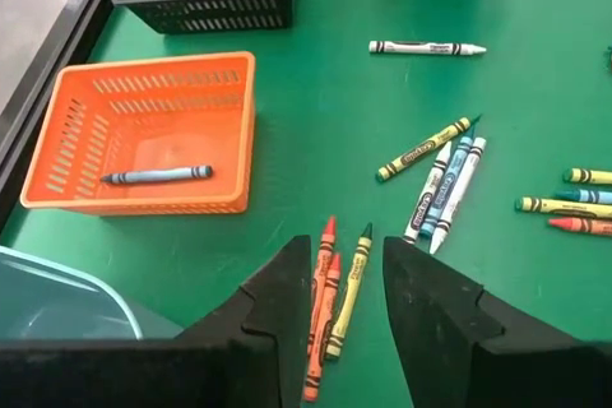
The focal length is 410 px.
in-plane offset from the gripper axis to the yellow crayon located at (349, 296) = right 0.015 meters, down 0.106 meters
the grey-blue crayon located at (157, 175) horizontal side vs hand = left
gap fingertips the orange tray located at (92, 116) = 0.298 meters
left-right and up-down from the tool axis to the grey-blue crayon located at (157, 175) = left 0.130 meters, down 0.048 meters
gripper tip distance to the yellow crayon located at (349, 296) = 0.169 meters
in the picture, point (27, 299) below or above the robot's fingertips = below
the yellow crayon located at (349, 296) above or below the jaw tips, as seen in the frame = below
